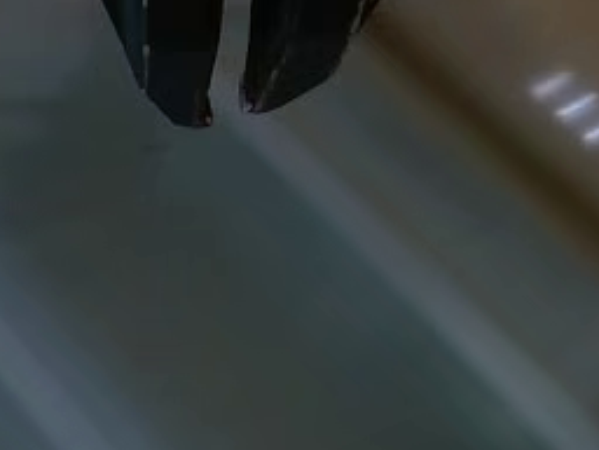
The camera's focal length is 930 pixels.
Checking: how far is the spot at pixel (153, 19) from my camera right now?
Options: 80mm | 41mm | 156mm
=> 80mm
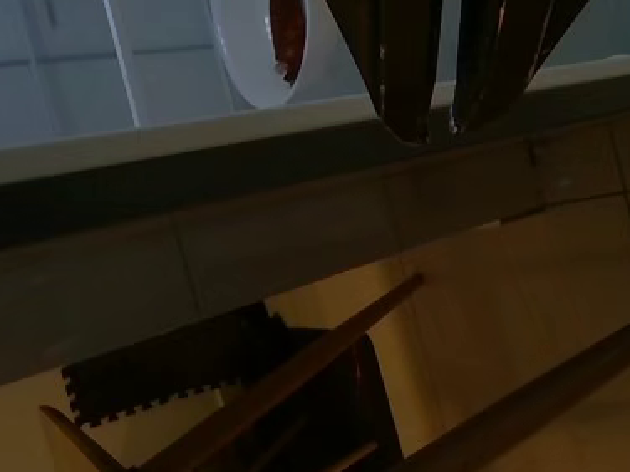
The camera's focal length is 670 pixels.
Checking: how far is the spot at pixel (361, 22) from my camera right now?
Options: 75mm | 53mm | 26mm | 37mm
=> 75mm
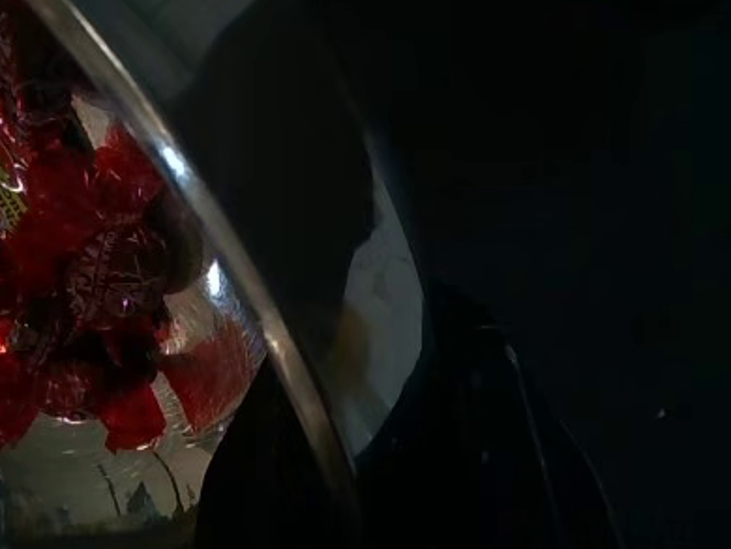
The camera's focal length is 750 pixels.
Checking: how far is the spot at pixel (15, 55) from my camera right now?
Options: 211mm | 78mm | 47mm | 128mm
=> 128mm
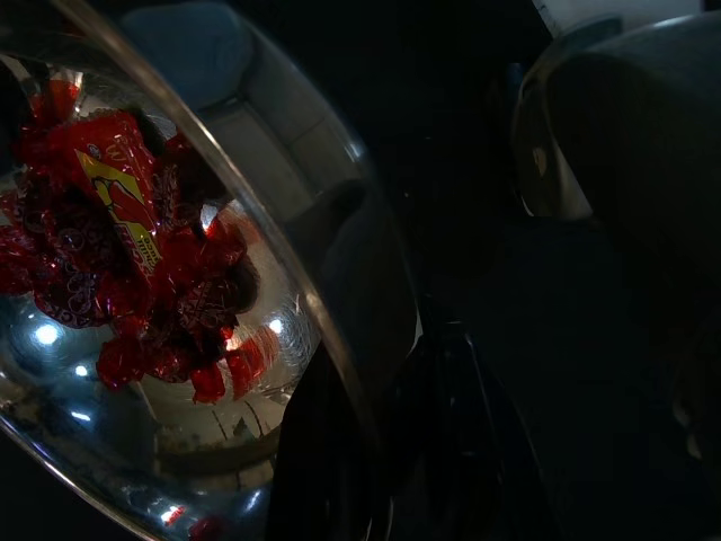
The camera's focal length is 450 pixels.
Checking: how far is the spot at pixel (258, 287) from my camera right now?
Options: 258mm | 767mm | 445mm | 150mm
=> 150mm
